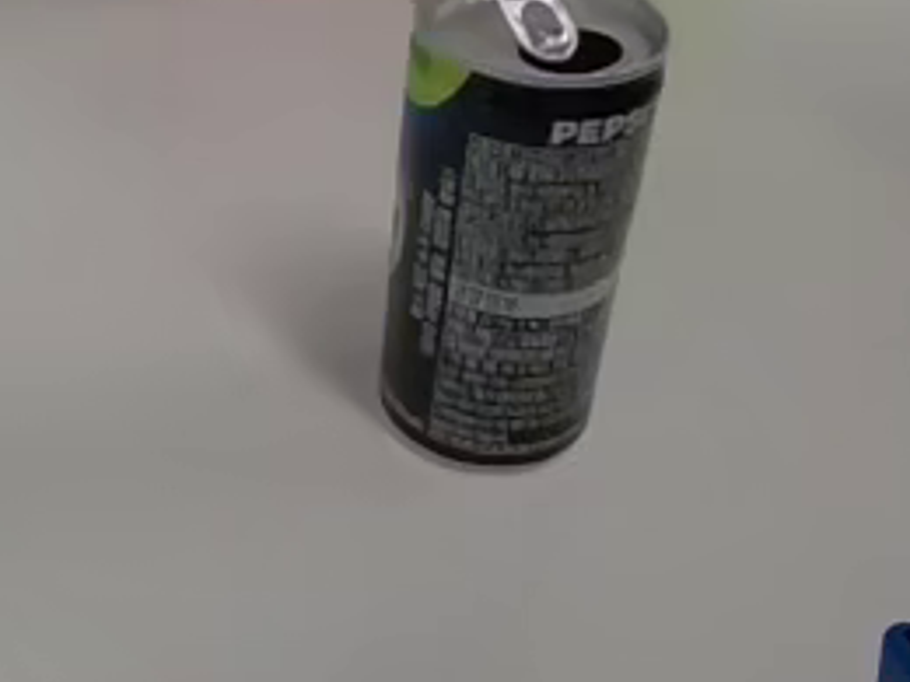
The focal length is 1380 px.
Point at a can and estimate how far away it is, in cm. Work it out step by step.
Pixel: (526, 218)
Edges: (396, 200), (628, 230)
Size in the image = √((628 - 396)² + (230 - 200)²) = 234 px
Actual size ≈ 5.0 cm
Depth = focal length · actual size / size in the image = 1380 · 5.0 / 234 = 29.5 cm
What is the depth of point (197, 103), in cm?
45.0
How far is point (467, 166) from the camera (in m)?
0.276
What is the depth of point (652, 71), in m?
0.270
